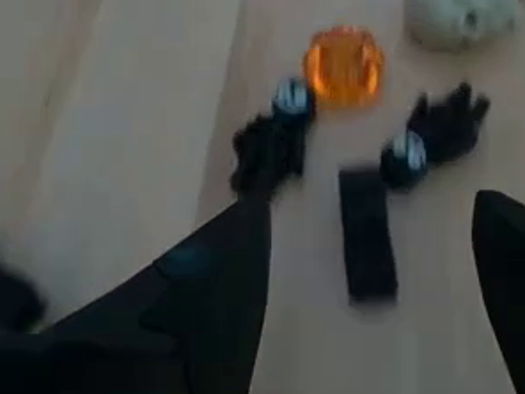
Jaw opening for the small orange trinket near (346, 54), in inches? -> ~0.9 inches
What depth does the camera see the small orange trinket near (346, 54) at, in inches? -> ~6.5 inches
